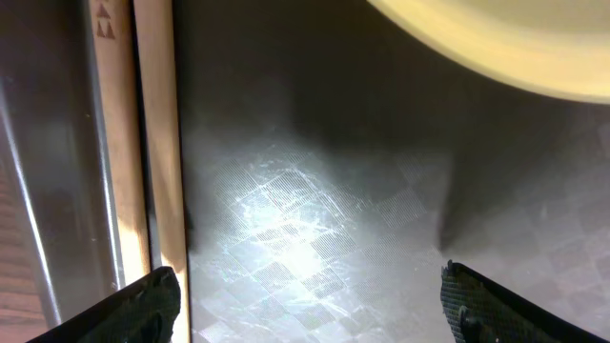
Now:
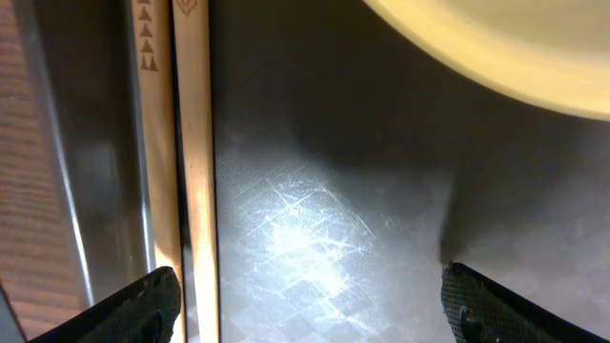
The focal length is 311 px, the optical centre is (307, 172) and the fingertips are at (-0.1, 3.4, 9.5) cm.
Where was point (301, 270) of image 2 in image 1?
[273, 252]
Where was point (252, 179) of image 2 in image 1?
[220, 158]
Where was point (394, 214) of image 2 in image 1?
[366, 196]
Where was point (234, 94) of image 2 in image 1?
[201, 69]
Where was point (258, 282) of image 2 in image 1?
[229, 265]
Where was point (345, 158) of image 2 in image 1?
[320, 138]
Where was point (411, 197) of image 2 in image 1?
[383, 179]
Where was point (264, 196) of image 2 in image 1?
[233, 176]
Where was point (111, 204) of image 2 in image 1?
[70, 182]
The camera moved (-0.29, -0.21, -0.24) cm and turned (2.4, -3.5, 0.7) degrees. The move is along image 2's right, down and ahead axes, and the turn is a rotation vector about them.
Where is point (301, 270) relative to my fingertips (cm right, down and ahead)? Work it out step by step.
In image 1: (273, 252)
Lens distortion: small
With the camera's turn undone = (273, 252) rotated by (-2.4, 3.5, -0.7) degrees = (293, 266)
Shift in x = 293 - 301 = -8 px, too small to triangulate
Depth ~ 10.7 cm
Right of the camera = (x - centre x) * depth / focal length = (301 - 307) * 10.7 / 311 = -0.2 cm
Down from the camera = (y - centre y) * depth / focal length = (270 - 172) * 10.7 / 311 = 3.4 cm
Offset = (right, down, depth) - fingertips = (-0.2, 3.4, 10.7) - (-0.1, 3.4, 9.5) = (-0.1, 0.0, 1.2) cm
Would closing now pinch that exact spot? maybe
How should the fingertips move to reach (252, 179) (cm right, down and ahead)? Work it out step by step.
In image 1: (220, 158)
Lens distortion: small
With the camera's turn undone = (220, 158) rotated by (-2.4, 3.5, -0.7) degrees = (240, 172)
Shift in x = 240 - 252 = -12 px
Pixels from centre = 240 - 307 = -67 px
Depth = (focal length * move right - pixels from centre * move ahead) / shift = (311 * (-0.29) - (-67) * (-0.24)) / (-12) = (-90.19 - 16.08) / (-12) = -106.27 / (-12) = 8.9 cm
Right of the camera = (x - centre x) * depth / focal length = (252 - 307) * 8.9 / 311 = -1.6 cm
Down from the camera = (y - centre y) * depth / focal length = (179 - 172) * 8.9 / 311 = 0.2 cm
Offset = (right, down, depth) - fingertips = (-1.6, 0.2, 8.9) - (-0.1, 3.4, 9.5) = (-1.5, -3.2, -0.6) cm
Would closing now pinch that exact spot? no
